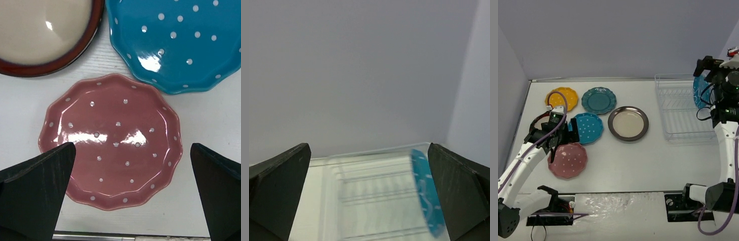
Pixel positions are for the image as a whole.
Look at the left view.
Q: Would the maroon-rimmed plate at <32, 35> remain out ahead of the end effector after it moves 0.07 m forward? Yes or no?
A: Yes
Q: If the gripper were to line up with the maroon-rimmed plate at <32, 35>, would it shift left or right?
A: left
